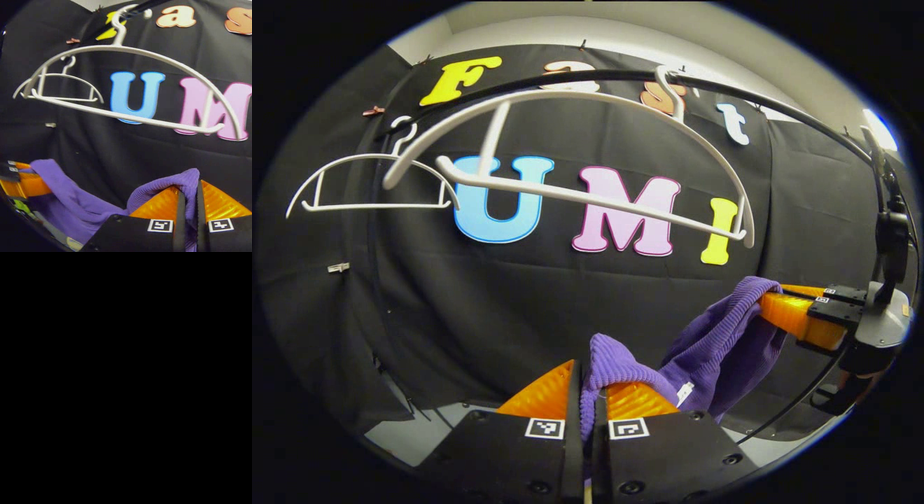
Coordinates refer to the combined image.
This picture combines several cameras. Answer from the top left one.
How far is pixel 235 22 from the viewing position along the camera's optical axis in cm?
39.7

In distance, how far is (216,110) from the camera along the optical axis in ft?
1.609

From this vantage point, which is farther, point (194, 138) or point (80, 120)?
point (80, 120)

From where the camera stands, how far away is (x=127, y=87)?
0.749m

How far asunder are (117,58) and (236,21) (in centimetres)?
70.6

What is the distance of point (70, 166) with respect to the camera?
0.930 meters

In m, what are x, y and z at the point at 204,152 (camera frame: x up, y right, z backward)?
(-0.135, 0.327, -0.541)

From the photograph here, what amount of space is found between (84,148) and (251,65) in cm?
107.3

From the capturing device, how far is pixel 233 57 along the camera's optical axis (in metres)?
0.443

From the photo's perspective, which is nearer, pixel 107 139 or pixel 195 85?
pixel 195 85

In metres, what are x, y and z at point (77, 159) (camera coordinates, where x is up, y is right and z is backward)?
(-0.253, -0.354, -0.940)

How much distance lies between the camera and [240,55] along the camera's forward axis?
42.3 cm

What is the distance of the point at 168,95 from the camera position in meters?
0.629

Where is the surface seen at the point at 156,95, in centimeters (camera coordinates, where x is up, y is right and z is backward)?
(16.0, 14.1, -66.1)

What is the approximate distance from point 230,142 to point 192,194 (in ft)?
1.771

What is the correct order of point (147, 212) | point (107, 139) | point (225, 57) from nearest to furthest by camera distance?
point (147, 212)
point (225, 57)
point (107, 139)

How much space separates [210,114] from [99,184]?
0.894 meters

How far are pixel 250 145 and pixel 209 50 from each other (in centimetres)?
54.0

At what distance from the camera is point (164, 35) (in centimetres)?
60.6

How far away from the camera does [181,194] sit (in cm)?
9.7

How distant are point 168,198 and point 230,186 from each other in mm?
640

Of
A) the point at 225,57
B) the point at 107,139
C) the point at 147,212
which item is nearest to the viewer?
the point at 147,212
